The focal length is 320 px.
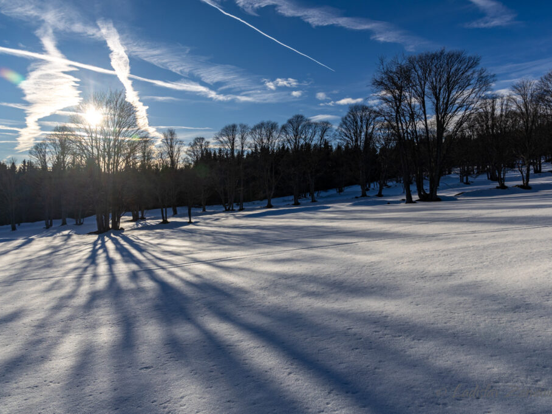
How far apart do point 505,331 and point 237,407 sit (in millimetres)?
2588

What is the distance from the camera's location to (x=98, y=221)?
26.7 meters

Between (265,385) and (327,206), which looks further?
(327,206)

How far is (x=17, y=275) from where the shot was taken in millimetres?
7688

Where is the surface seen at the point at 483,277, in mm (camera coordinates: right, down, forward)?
(3001, 1015, 4680)

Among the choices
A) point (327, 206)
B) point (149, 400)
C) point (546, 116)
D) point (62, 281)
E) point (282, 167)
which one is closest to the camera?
point (149, 400)

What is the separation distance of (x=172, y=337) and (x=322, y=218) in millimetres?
14303

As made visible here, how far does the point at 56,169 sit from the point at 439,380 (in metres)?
55.5

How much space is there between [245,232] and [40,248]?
10.0 metres

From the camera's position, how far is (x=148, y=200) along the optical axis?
4864cm

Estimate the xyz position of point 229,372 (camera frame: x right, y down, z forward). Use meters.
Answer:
(-0.41, 1.44, 2.79)

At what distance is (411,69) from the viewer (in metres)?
25.6

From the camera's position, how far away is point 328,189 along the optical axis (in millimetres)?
70062

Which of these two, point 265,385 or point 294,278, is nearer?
point 265,385

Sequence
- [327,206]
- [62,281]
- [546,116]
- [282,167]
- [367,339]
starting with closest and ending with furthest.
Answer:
[367,339], [62,281], [327,206], [546,116], [282,167]

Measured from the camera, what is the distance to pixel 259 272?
624 centimetres

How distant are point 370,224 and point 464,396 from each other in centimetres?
1029

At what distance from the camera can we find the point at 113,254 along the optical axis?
11.1 m

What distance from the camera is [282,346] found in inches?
125

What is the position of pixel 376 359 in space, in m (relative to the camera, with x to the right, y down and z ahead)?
(0.88, 1.33, 2.81)

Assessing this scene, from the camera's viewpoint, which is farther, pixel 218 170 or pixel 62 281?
pixel 218 170

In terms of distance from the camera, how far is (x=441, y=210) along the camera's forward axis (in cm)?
1561

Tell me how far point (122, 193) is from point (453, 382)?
32385 mm
